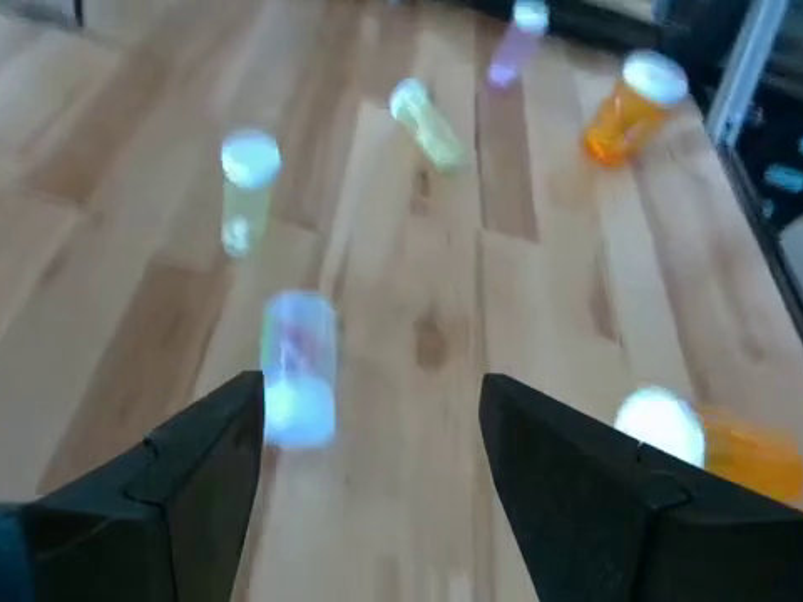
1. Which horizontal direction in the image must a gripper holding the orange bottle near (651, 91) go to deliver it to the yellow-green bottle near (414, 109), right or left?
left
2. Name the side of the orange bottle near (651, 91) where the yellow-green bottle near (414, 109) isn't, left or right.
right
